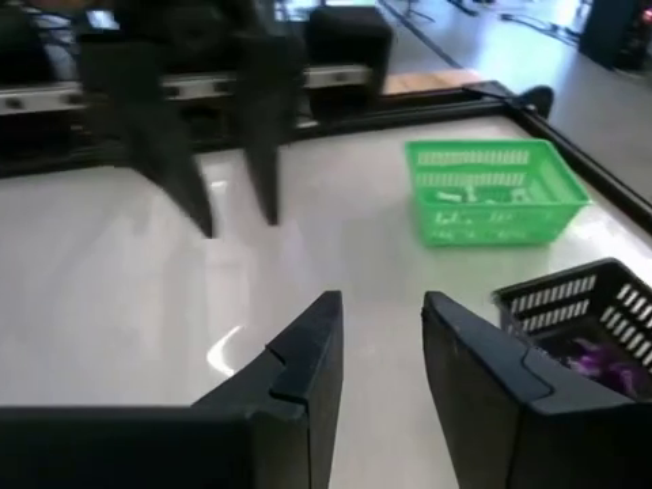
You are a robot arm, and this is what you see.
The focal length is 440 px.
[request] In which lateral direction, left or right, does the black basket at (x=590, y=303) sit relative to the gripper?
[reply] Right
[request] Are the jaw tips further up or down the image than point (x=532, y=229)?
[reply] Down
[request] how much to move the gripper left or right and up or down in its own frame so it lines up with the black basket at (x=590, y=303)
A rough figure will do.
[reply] 173 mm right, then 108 mm down
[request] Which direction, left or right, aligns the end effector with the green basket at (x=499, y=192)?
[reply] Right
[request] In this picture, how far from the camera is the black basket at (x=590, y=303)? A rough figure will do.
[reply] 336 mm
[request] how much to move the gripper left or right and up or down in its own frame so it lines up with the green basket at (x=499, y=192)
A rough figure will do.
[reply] 148 mm right, then 62 mm down
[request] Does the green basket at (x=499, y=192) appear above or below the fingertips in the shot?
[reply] Above
